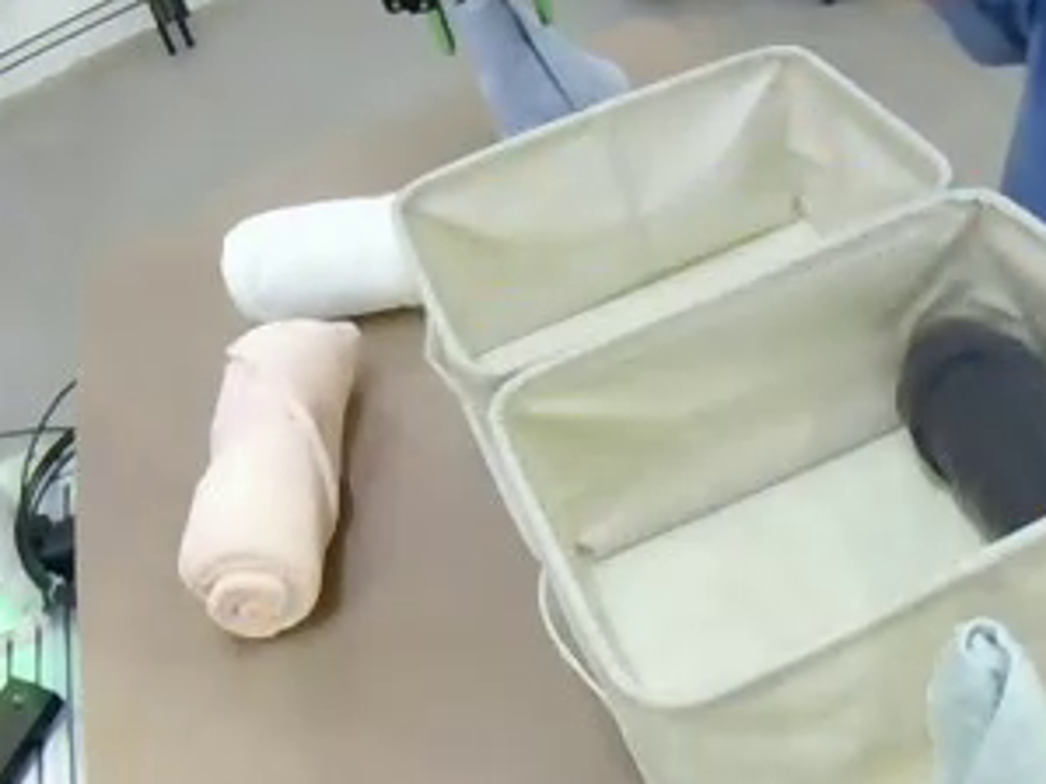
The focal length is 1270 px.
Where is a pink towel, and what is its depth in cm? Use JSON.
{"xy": [267, 502], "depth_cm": 68.1}
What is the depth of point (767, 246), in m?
0.845
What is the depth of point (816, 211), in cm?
82.7
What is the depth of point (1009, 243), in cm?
60.7
